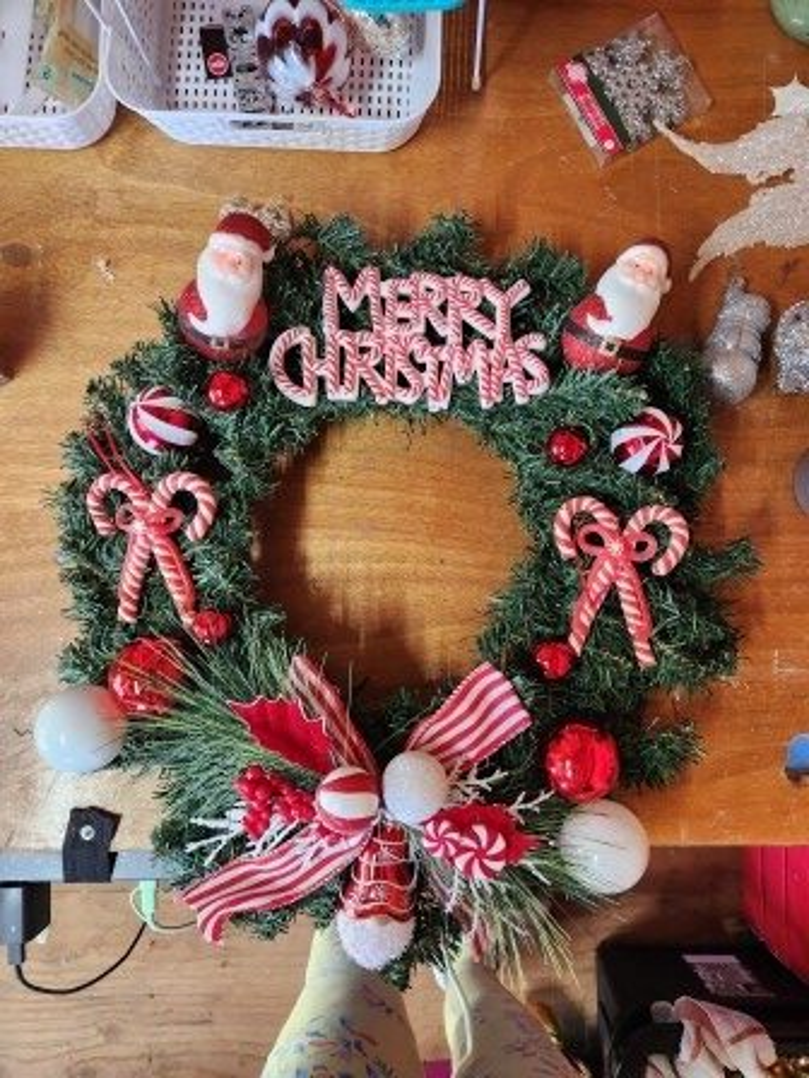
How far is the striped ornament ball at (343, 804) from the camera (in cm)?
56.8
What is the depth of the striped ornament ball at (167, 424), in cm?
61.0
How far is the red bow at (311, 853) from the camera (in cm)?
57.8
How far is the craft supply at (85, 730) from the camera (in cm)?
61.0
